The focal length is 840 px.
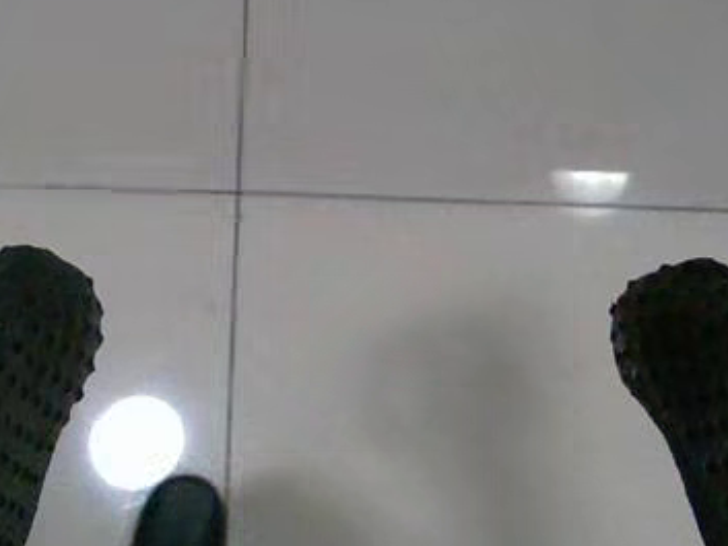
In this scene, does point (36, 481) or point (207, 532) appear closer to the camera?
point (36, 481)

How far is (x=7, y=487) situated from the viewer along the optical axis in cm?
7.5

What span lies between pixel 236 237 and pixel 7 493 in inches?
23.05

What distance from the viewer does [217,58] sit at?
67.4 cm

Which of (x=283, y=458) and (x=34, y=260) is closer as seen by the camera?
(x=34, y=260)

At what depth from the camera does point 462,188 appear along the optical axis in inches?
26.58

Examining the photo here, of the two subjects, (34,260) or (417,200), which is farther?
(417,200)

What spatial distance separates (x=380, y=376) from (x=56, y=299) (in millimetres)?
566

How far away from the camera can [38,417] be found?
0.083 meters

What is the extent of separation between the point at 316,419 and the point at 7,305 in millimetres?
571

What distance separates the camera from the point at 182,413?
63.4 centimetres

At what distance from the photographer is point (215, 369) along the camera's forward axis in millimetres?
640

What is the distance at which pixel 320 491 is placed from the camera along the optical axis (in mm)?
634

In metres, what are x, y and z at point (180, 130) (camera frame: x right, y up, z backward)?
(-0.150, 0.115, -0.663)

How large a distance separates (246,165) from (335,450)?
0.231 meters

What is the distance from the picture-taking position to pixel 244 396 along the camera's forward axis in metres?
0.640

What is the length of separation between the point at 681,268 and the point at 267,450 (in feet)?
1.857

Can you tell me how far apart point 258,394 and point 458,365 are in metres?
0.154

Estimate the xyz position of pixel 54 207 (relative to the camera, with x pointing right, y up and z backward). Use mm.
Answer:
(-247, 52, -648)

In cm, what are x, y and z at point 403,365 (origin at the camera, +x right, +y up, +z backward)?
(2.8, -7.1, -65.1)

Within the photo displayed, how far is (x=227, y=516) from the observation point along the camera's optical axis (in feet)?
2.050
